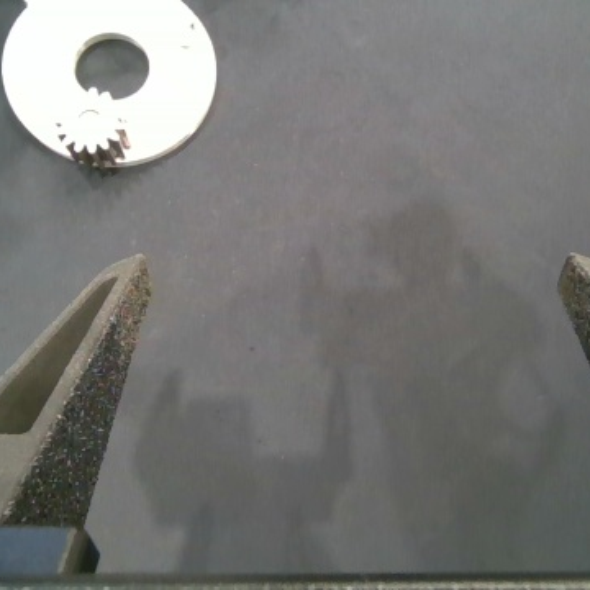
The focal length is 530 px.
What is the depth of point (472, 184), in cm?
38.4
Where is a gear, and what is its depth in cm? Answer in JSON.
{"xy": [92, 133], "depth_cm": 33.4}
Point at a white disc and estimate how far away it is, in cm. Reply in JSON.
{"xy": [164, 100], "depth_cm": 35.7}
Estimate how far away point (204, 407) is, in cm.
33.4
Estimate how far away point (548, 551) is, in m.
0.35
